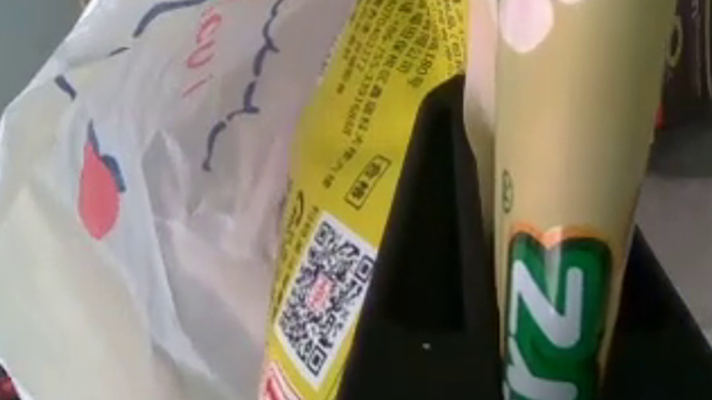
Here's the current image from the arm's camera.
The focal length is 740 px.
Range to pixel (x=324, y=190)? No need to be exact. About 0.15 meters from the camera.
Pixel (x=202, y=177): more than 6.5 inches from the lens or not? Yes.
